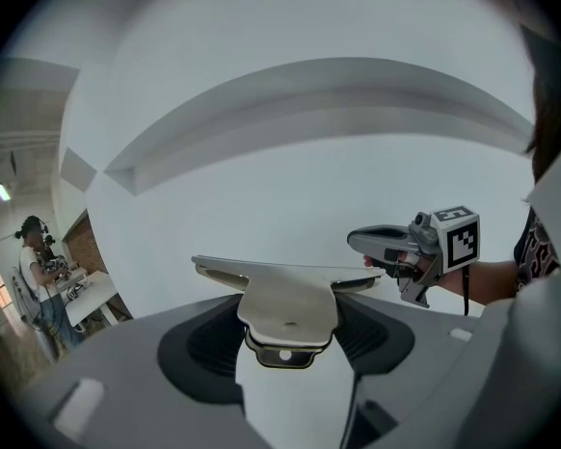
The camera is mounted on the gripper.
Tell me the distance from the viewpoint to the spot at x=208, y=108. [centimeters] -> 33.1 cm.
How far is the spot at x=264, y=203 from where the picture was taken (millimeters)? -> 478 mm.
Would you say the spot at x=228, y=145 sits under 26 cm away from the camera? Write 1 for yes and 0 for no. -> 0
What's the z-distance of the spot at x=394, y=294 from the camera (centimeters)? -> 46.4 cm.
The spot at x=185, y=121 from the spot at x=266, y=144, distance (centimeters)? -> 27.8 cm.
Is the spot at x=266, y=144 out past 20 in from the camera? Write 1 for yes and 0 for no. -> 0
